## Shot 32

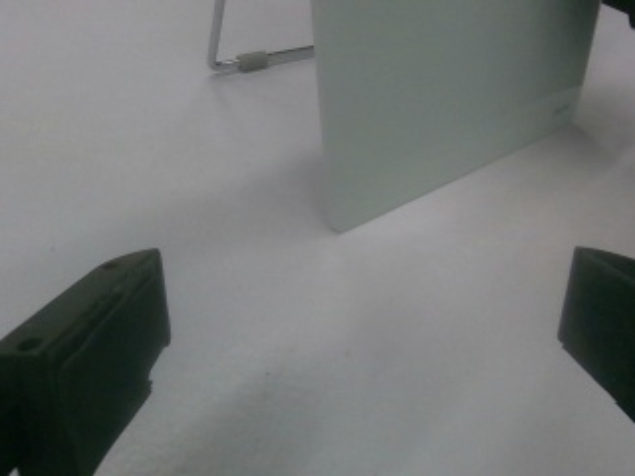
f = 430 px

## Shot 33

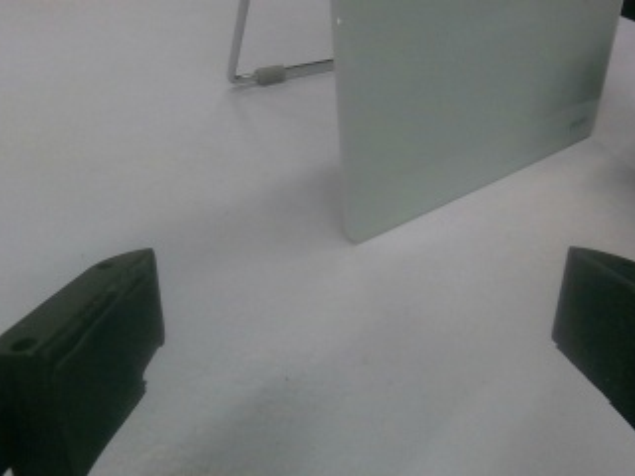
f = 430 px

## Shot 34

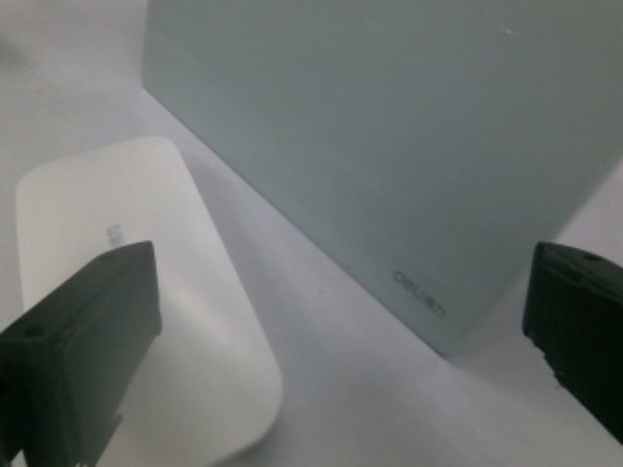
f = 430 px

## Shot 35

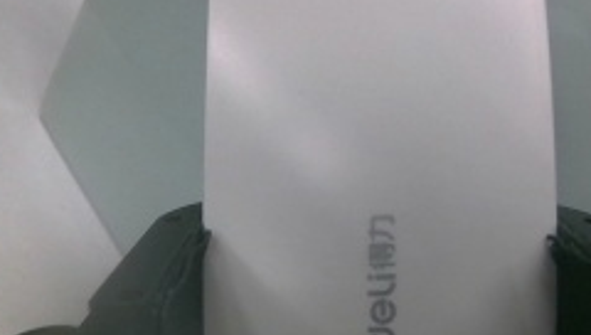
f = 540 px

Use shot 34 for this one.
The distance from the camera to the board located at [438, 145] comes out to 12.5 cm.
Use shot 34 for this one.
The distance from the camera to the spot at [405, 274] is 14.7 cm.
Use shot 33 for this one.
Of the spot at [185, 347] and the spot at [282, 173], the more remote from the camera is the spot at [282, 173].
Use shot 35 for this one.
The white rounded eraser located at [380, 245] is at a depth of 8.5 cm.
